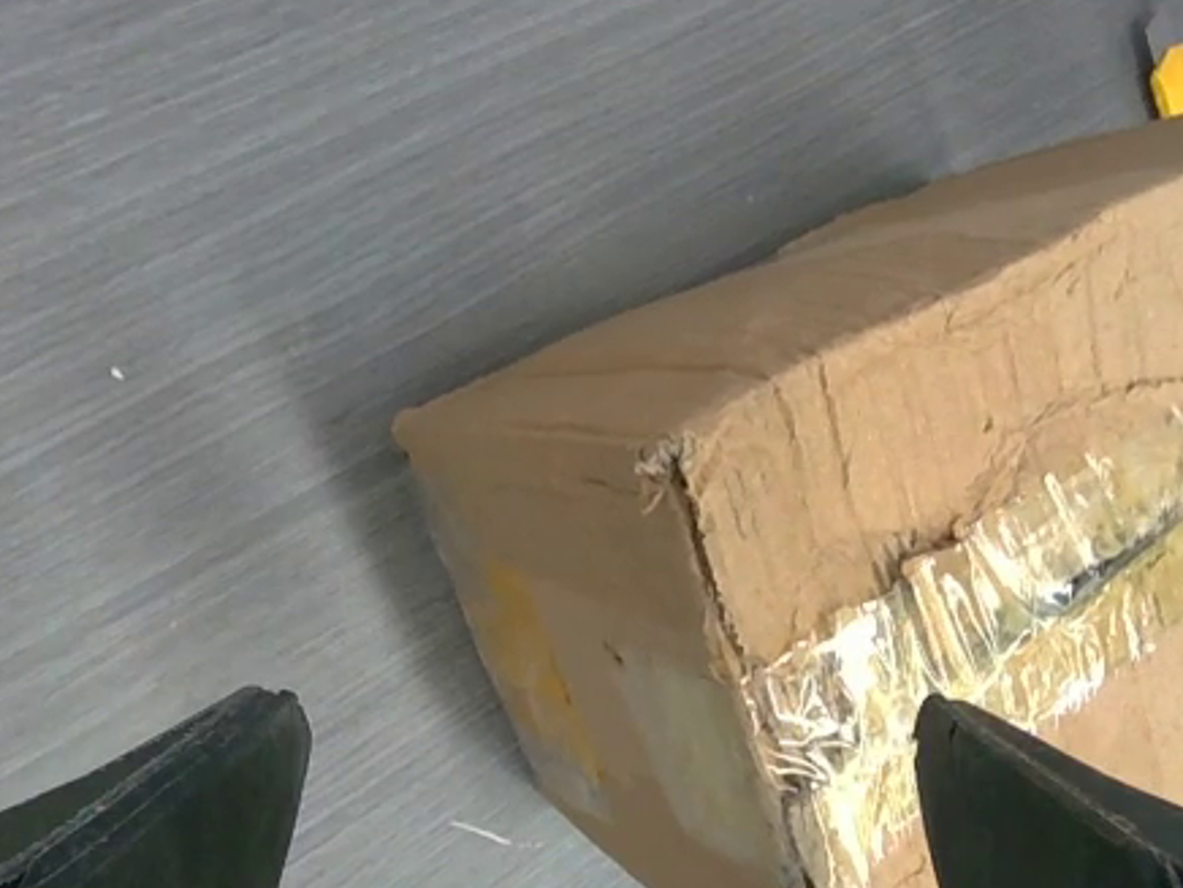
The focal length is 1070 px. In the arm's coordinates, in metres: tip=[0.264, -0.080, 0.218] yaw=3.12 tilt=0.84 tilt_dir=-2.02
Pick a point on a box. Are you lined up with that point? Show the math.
Box: at (1089, 441)
Going straight down, the gripper lands at: (332, 557)
Error right in the picture ≈ 0.130 m
Error up in the picture ≈ 0.038 m
Picture right, in the arm's axes = (cos(yaw), sin(yaw)) = (cos(3.12), sin(3.12)) = (-1.000, 0.022)
Picture up, in the arm's axes = (-sin(yaw), cos(yaw)) = (-0.022, -1.000)
Move = error right · picture right + error up · picture up = 0.130 · (-1.000, 0.022) + 0.038 · (-0.022, -1.000) = (-0.131, -0.035) m
Target = tip + move = (0.264, -0.080) + (-0.131, -0.035) = (0.133, -0.115) m
Length of the move = √((-0.131)² + (-0.035)²) = 0.136 m
Lined up (within 0.02 m)? 0.136 ≥ 0.02, so no
